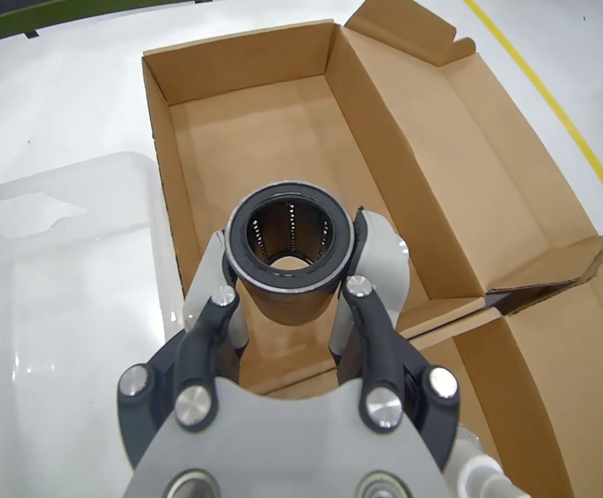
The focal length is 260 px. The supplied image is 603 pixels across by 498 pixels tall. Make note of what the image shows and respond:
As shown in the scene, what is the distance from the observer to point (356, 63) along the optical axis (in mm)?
252

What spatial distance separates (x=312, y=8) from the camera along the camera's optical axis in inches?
13.93

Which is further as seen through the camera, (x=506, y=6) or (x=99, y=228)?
(x=506, y=6)

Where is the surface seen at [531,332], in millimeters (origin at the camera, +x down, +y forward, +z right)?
(67, 193, 181)

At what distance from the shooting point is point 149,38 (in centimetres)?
31.9

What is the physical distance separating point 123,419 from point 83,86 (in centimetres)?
41.4

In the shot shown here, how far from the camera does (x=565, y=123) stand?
122.5 cm

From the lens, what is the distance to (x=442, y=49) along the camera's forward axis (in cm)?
33.2

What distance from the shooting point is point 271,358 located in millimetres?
230

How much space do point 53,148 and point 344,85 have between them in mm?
348

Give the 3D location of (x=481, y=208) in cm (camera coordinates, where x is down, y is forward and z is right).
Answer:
(-3.7, 23.2, 16.9)

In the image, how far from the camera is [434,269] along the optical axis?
23.4 cm

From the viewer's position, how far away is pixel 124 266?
0.801 feet

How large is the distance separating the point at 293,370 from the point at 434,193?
178mm

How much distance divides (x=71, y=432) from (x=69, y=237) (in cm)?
17.1

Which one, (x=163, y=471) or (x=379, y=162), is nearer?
(x=163, y=471)

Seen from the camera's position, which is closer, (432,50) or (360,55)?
(360,55)

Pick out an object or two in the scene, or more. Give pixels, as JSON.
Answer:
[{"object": "metal ring tube", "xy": [287, 301]}]
